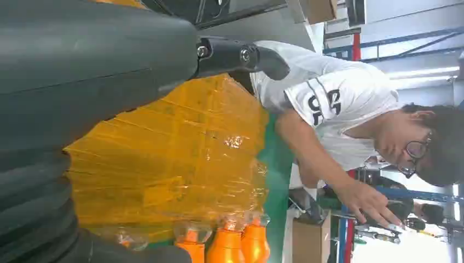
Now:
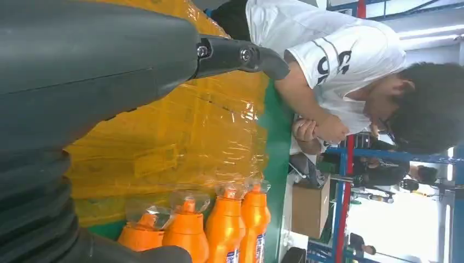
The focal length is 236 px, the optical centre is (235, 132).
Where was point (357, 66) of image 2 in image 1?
[348, 104]
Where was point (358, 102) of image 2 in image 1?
[355, 139]
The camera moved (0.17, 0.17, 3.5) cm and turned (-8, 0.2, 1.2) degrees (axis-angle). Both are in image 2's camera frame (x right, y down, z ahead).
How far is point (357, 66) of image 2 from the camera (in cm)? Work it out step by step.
Same point in image 1: (348, 104)
Lens distortion: small
Without the rotation = (348, 104) rotated by (8, -0.2, -1.2) degrees = (349, 67)
Shift in x = 349 - 357 = -8 px, too small to triangulate
Depth by eye ≈ 70.5 cm
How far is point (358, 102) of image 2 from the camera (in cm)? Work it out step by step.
Same point in image 1: (355, 139)
Lens distortion: small
Without the rotation = (355, 139) rotated by (8, -0.2, -1.2) degrees = (354, 103)
Shift in x = 354 - 358 = -4 px, too small to triangulate
Depth by eye ≈ 80.2 cm
